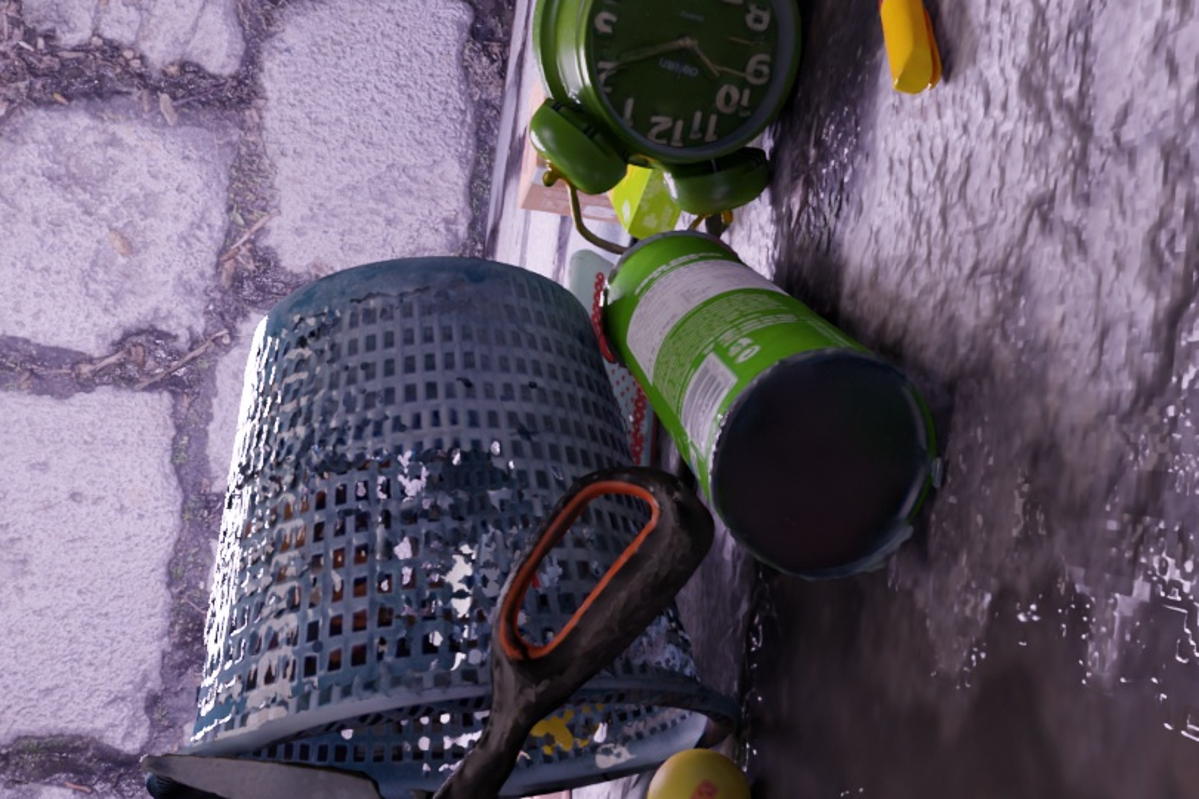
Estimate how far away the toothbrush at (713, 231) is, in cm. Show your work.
Edges: (713, 214), (681, 478)
Actual span across the line of sight ≈ 13.5 cm
Apparent span = √((713 − 681)² + (478 − 214)²) = 266 px
Focal length ≈ 1360 px
Distance = focal length × actual span / apparent span = 1360 × 13.5 / 266 = 69.0 cm
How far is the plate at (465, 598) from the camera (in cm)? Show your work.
Edges: (479, 437), (479, 730)
Actual span across the line of sight ≈ 17.0 cm
Apparent span = 730 − 437 = 293 px
Distance = focal length × actual span / apparent span = 1360 × 17.0 / 293 = 78.9 cm
